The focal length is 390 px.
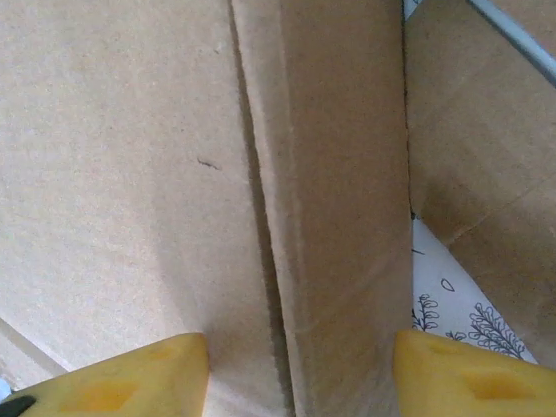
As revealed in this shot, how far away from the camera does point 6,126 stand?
14.1cm

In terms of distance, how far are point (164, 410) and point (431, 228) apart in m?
0.077

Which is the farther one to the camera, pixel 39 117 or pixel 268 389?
pixel 39 117

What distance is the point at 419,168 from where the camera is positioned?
101 mm

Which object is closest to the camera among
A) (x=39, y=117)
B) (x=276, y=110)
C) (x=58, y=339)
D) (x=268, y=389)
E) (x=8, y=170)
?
(x=276, y=110)

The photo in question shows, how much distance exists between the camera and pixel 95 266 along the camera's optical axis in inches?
5.09

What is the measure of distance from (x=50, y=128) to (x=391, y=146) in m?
0.098

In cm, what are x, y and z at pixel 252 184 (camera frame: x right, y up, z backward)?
(-0.4, 0.4, -6.7)

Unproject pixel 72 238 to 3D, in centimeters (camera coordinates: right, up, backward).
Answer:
(-6.9, -1.0, -13.5)

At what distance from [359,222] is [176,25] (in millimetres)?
52

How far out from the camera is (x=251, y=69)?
2.37 inches

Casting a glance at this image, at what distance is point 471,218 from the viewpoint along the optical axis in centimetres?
9.6

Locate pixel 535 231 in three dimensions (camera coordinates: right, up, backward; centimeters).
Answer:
(5.9, -0.5, -8.6)

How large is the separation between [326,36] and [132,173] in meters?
0.054

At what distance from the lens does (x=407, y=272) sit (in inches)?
4.25

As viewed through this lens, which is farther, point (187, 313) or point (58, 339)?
point (58, 339)

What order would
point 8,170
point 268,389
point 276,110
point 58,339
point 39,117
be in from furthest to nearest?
point 58,339 → point 8,170 → point 39,117 → point 268,389 → point 276,110

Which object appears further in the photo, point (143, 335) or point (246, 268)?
point (143, 335)

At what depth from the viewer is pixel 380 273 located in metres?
0.094

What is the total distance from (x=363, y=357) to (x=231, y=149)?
0.060 metres

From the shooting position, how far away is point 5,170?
0.159m

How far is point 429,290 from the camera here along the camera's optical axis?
0.111 m

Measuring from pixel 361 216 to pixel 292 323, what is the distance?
2.7cm
